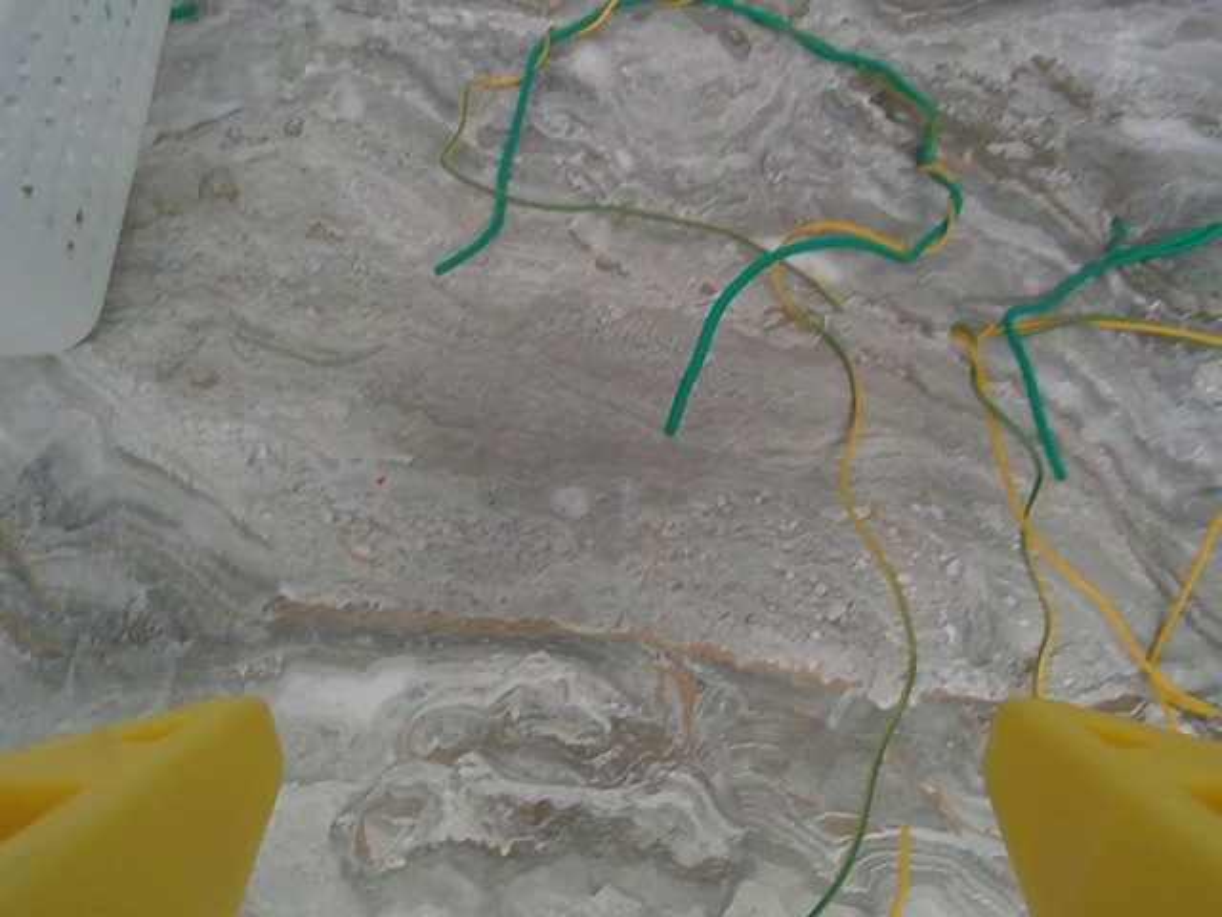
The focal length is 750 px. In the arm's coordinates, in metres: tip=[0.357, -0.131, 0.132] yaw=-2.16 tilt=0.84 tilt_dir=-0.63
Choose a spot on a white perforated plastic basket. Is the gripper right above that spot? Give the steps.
White perforated plastic basket: pixel (79, 58)
Where the gripper would land: (609, 755)
Gap right in the image ≈ -0.144 m
Gap up in the image ≈ 0.171 m
Image right, in the arm's axes = (cos(yaw), sin(yaw)) = (cos(-2.16), sin(-2.16)) = (-0.556, -0.831)
Image up, in the arm's axes = (-sin(yaw), cos(yaw)) = (0.831, -0.556)
Move = gap right × image right + gap up × image up = -0.144 × (-0.556, -0.831) + 0.171 × (0.831, -0.556) = (0.222, 0.025) m
Goal = tip + move = (0.357, -0.131) + (0.222, 0.025) = (0.579, -0.106) m
Distance to move = √(0.222² + 0.025²) = 0.223 m
Lined up (within 0.02 m)? 0.223 ≥ 0.02, so no
